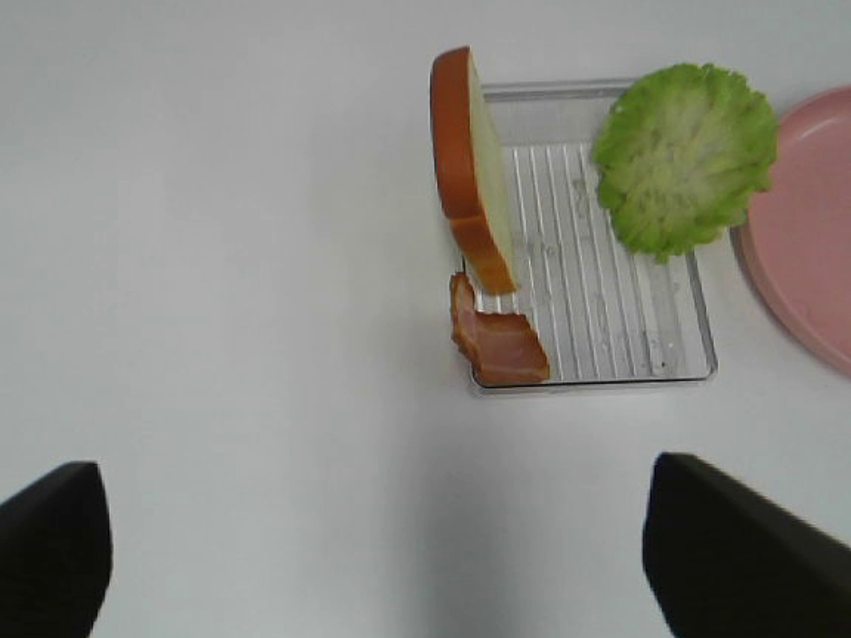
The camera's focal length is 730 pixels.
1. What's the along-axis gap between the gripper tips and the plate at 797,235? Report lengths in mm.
around 349 millimeters
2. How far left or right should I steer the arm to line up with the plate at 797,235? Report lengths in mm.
right: 272 millimeters
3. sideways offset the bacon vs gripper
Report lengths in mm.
right: 81 millimeters
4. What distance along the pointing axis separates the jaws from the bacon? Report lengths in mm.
around 305 millimeters
